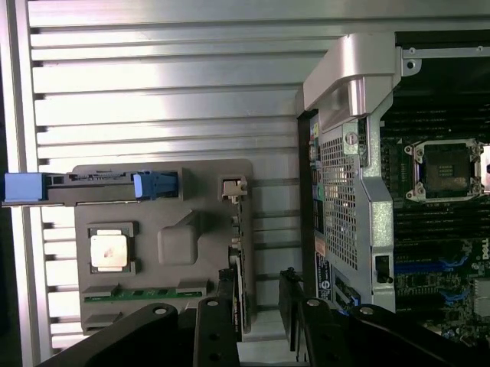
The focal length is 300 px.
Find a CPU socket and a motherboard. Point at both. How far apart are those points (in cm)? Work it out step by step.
CPU socket: at (446, 175), depth ≈ 36.3 cm
Motherboard: at (434, 141), depth ≈ 36.1 cm
Offset in the image plane ≈ 4.5 cm
Depth offset = 36.3 - 36.1 = 0.2 cm
Total distance = sqrt(offset in the image plane^2 + depth offset^2) = sqrt(4.5^2 + 0.2^2) = 4.5 cm
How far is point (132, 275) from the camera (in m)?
0.36
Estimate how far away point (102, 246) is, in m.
0.35
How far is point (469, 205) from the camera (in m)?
0.36
